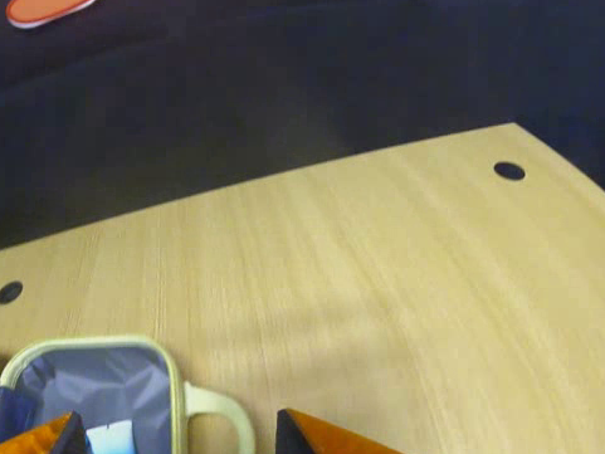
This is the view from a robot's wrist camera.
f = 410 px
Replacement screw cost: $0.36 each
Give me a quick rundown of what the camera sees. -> A light wood tabletop fills most of the view, with a dark area behind it. At the lower left is a pale yellow-rimmed container with a handle and a small light-coloured block inside, and orange gripper tips show at the bottom edge. Part of an orange-red object with a pale rim is visible at the top left.
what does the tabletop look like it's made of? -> It looks like wood or a wood-effect laminate.
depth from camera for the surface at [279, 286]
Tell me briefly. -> I'd estimate 48.4 centimetres.
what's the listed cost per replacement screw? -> $0.36 each
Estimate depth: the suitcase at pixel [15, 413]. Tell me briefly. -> Maybe 30.7 centimetres.
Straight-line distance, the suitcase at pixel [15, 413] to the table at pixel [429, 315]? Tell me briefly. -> The distance is about 47.6 centimetres.
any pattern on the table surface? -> Yes, it has a fine streaky grain running across it.
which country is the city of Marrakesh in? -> Morocco
